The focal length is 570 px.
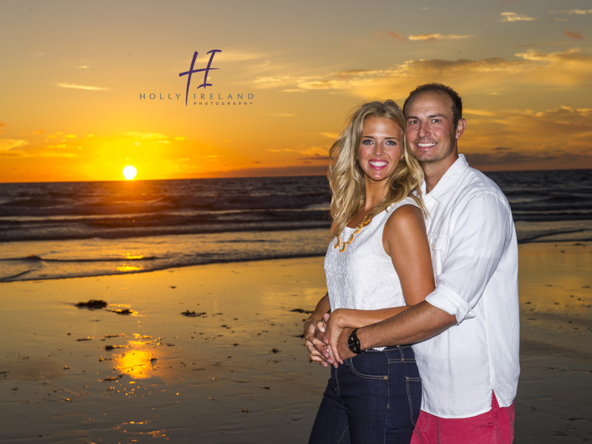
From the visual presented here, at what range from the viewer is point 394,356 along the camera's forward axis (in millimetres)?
2528

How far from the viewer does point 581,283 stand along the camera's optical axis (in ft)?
32.3

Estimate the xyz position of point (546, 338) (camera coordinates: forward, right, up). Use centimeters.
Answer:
(674, 298, -139)

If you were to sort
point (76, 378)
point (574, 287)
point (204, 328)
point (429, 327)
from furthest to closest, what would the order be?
point (574, 287) → point (204, 328) → point (76, 378) → point (429, 327)

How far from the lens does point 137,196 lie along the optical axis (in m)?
49.9

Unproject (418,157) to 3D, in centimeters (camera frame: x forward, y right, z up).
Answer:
(285, 61, 32)

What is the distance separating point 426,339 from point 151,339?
17.5 feet

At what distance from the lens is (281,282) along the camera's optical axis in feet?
34.5

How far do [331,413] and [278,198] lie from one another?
40.0 meters

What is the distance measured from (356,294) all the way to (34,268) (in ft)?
40.2

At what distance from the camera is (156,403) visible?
515 cm

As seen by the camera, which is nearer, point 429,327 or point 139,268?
point 429,327

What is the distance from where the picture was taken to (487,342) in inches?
95.6

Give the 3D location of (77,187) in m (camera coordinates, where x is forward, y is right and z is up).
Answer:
(72.16, -27.52, 4.29)

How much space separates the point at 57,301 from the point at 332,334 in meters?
7.89

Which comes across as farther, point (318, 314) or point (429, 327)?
point (318, 314)

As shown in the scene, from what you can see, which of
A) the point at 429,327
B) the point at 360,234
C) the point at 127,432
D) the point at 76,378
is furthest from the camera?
the point at 76,378

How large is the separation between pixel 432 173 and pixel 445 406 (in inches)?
44.1

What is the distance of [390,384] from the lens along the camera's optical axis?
2509 mm

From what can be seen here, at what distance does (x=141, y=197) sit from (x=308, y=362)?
44478 mm

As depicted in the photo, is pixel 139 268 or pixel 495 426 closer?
pixel 495 426

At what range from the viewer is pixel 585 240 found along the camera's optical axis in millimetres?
16180

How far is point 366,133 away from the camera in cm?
288
